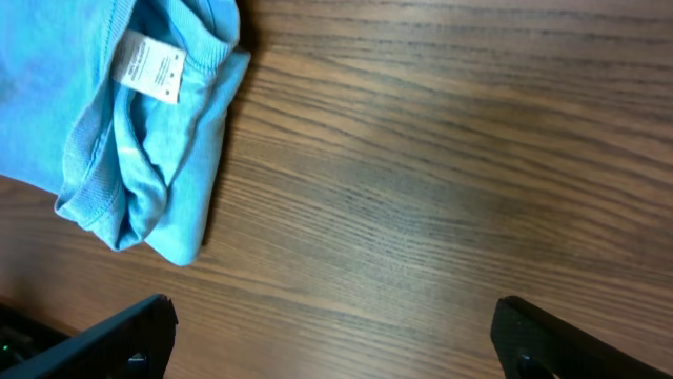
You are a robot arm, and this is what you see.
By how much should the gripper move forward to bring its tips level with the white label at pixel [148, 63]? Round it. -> 11 cm from the fingertips.
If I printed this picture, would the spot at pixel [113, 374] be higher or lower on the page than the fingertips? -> In the picture, the spot at pixel [113, 374] appears lower than the fingertips.
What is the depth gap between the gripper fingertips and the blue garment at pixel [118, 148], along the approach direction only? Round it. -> Still 11 cm.
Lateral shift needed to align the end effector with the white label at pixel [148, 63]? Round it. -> 9 cm to the left, more or less.
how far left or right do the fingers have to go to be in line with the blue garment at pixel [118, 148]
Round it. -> About 12 cm to the left, I think.
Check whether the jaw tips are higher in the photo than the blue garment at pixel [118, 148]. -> No.
